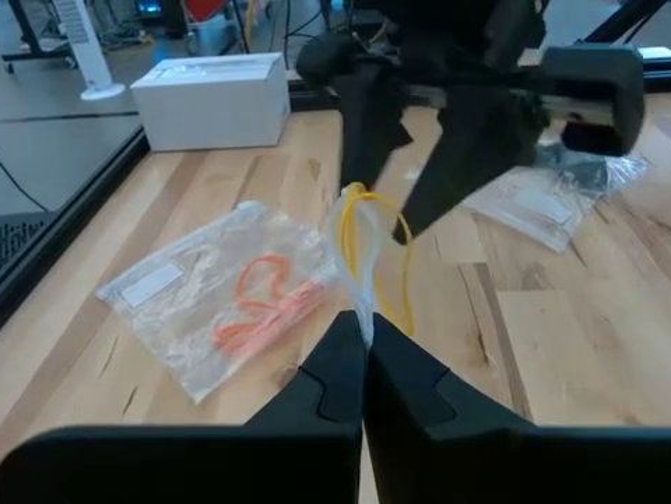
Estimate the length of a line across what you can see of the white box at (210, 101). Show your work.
Physical size ≈ 10.7 cm
Edges: (208, 58), (213, 147)
Apparent size = √((213 − 208)² + (147 − 58)²) = 89 px
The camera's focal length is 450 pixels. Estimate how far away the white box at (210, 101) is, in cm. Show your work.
Depth = focal length × physical size ÷ apparent size = 450 × 10.7 ÷ 89 = 54.1 cm
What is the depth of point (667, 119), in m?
0.492
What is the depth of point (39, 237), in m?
0.393
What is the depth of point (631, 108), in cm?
18.3
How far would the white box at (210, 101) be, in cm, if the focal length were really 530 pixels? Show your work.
Depth = focal length × physical size ÷ apparent size = 530 × 10.7 ÷ 89 = 63.7 cm
